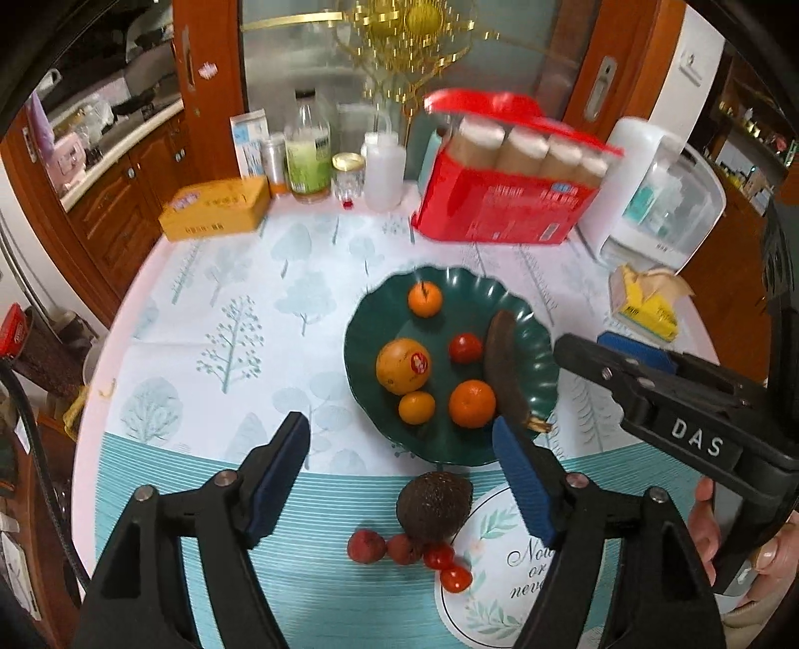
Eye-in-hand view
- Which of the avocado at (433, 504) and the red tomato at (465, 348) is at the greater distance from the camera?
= red tomato
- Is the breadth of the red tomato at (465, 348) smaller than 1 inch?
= No.
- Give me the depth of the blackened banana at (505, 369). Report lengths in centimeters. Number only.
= 29.9
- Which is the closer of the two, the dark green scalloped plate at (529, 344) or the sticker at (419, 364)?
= sticker
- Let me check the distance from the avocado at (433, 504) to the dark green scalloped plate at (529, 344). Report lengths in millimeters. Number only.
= 221
